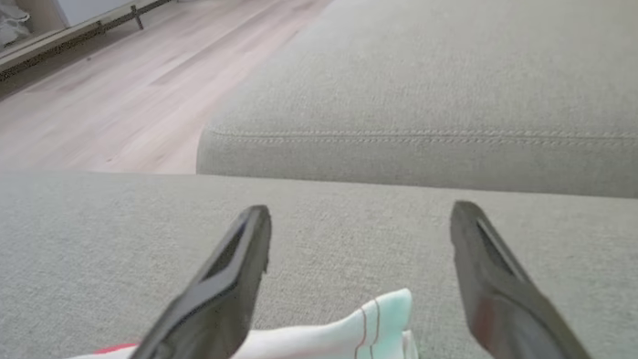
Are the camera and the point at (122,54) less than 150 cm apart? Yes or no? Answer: no
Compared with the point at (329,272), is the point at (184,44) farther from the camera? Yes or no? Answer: yes
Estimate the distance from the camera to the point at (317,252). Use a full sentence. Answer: From where the picture was taken, the point at (317,252) is about 24.0 cm away.
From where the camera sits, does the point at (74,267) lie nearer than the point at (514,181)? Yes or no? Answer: yes
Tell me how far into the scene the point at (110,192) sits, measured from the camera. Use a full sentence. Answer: The distance between the lens and the point at (110,192) is 36.5 cm.
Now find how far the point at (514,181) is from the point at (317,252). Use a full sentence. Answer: Going straight from the point at (317,252) to the point at (514,181) covers 21.7 cm.
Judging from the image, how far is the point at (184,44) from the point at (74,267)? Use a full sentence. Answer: The direct distance between the point at (184,44) and the point at (74,267) works out to 218.1 cm.
